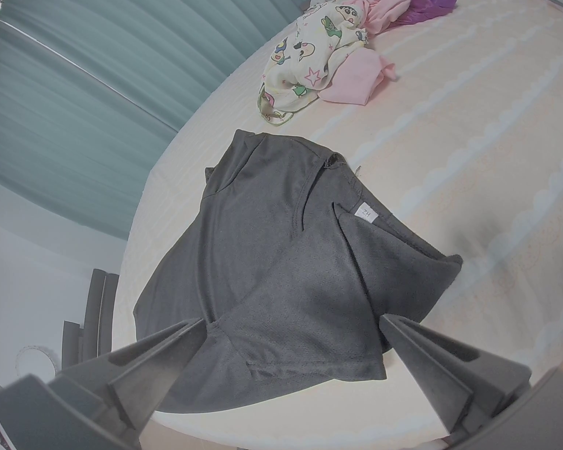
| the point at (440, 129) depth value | 138 millimeters. |
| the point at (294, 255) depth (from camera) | 186 millimeters. |
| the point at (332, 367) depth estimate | 116 millimeters. |
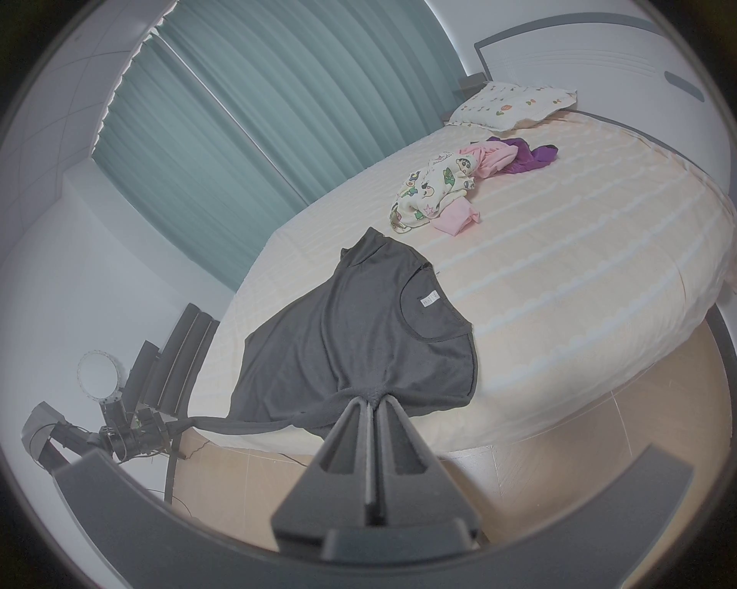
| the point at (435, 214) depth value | 424 millimeters. |
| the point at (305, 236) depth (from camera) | 929 millimeters. |
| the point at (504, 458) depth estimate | 389 millimeters. |
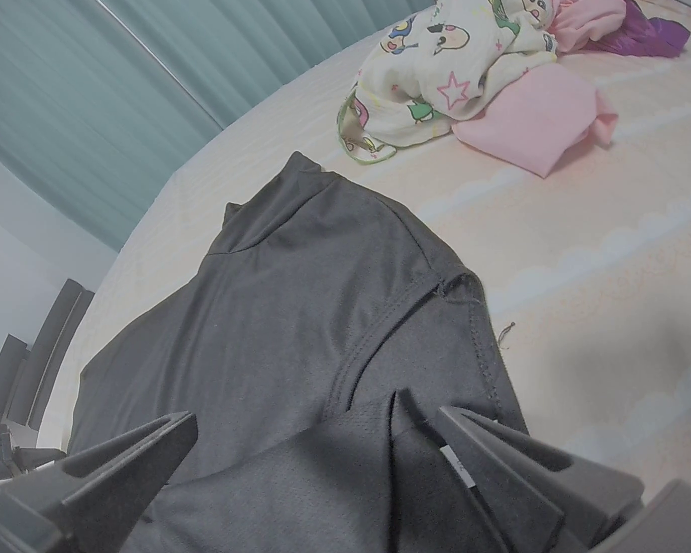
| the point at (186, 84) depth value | 1049 millimeters. |
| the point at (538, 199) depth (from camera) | 136 millimeters. |
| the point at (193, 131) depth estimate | 1266 millimeters. |
